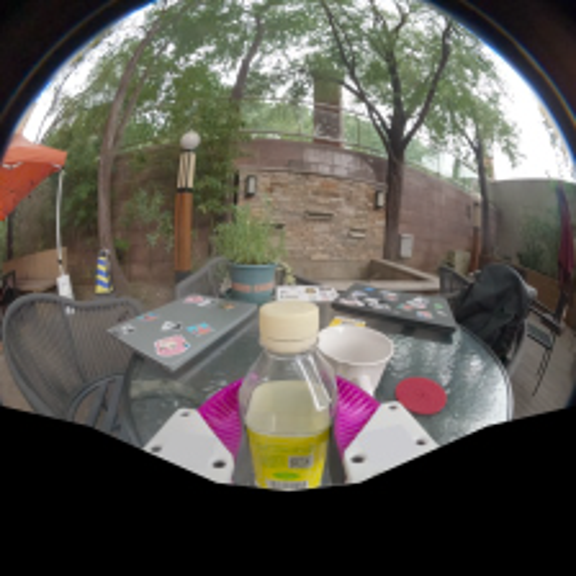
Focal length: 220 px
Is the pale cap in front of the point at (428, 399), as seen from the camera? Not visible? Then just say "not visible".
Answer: yes
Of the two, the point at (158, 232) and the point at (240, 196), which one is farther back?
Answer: the point at (240, 196)
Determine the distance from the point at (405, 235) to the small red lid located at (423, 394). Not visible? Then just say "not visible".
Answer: 12.9 feet
